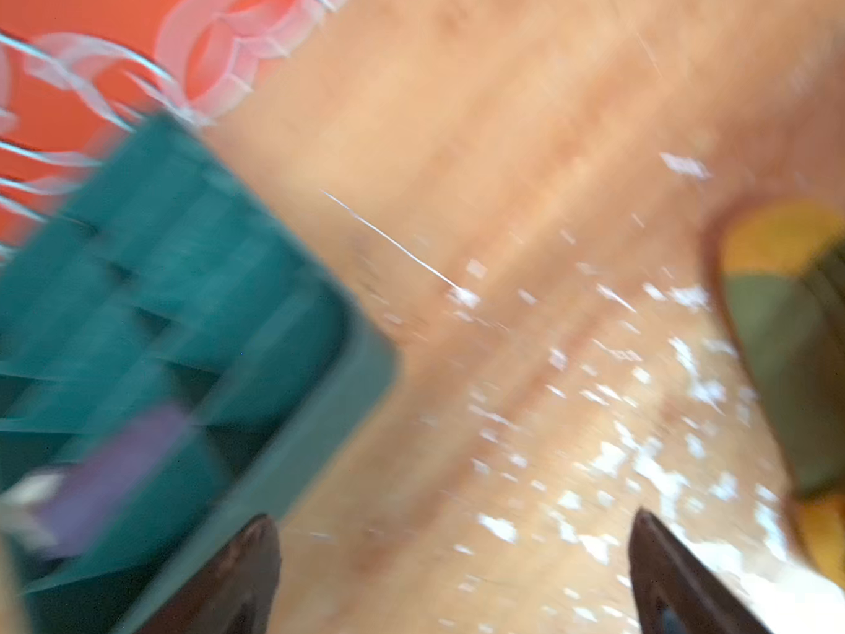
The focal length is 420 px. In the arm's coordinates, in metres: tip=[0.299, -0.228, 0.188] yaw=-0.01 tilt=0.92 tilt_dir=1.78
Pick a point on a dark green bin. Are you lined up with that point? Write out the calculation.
Dark green bin: pixel (163, 296)
Going straight down, the gripper lands at: (526, 514)
Offset right in the picture ≈ -0.251 m
Offset up in the picture ≈ 0.140 m
Picture right, in the arm's axes = (cos(yaw), sin(yaw)) = (cos(-0.01), sin(-0.01)) = (1.000, -0.010)
Picture up, in the arm's axes = (-sin(yaw), cos(yaw)) = (0.010, 1.000)
Move = offset right * picture right + offset up * picture up = -0.251 * (1.000, -0.010) + 0.140 * (0.010, 1.000) = (-0.250, 0.143) m
Goal = tip + move = (0.299, -0.228) + (-0.250, 0.143) = (0.049, -0.085) m
Distance to move = sqrt((-0.250)^2 + 0.143^2) = 0.288 m
Lined up (within 0.02 m)? 0.288 >= 0.02, so no
